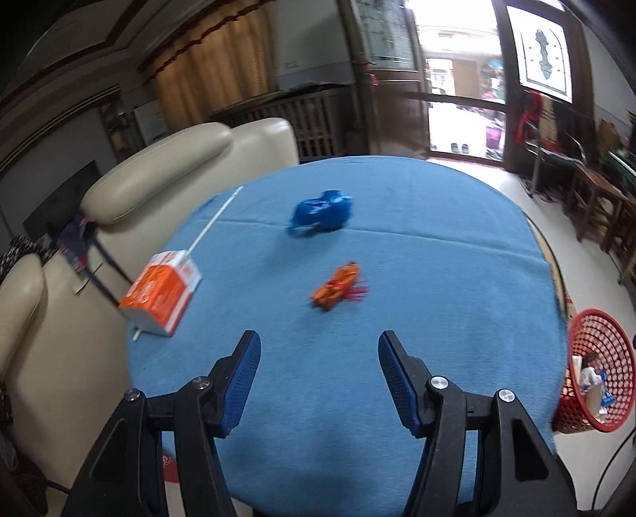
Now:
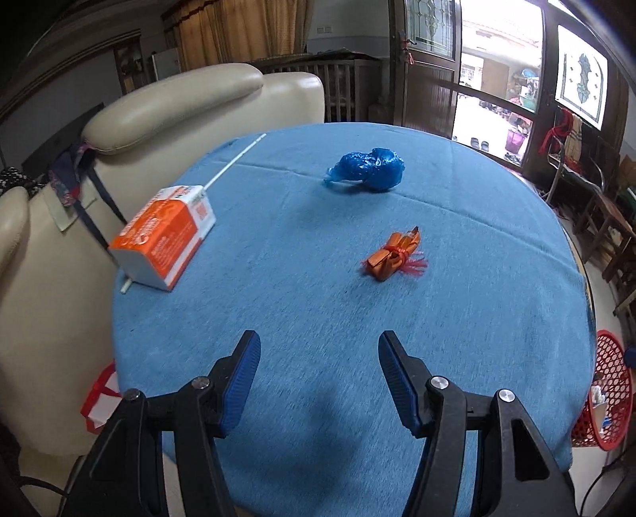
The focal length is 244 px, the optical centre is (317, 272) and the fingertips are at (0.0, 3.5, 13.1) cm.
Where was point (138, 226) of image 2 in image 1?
[139, 289]
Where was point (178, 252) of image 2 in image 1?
[173, 305]
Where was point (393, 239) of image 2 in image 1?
[337, 273]
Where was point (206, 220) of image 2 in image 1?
[192, 277]
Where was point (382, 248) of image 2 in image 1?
[327, 283]
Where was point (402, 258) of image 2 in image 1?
[343, 289]
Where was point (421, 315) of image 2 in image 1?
[361, 336]
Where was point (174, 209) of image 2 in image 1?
[165, 272]
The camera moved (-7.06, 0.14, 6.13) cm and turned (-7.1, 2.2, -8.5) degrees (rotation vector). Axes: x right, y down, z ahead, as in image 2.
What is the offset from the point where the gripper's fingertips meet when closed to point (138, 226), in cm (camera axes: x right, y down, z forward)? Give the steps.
Same point in image 1: (139, 289)
Lens distortion: too large to triangulate
Depth by eye ≈ 23.0 cm
Right of the camera ≈ -21.4 cm
Down from the camera ≈ -5.5 cm
Offset = (right, down, depth) − fingertips = (-21.4, -5.5, 23.0) − (0.0, 3.5, 13.1) = (-21.4, -9.0, 9.9) cm
Is that point where the fingertips would close? no
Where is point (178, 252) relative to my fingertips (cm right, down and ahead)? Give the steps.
Same point in image 1: (173, 305)
Lens distortion: too large to triangulate
Depth by eye ≈ 26.2 cm
Right of the camera ≈ -16.9 cm
Down from the camera ≈ -2.4 cm
Offset = (right, down, depth) − fingertips = (-16.9, -2.4, 26.2) − (0.0, 3.5, 13.1) = (-16.9, -5.9, 13.1) cm
Is that point where the fingertips would close? no
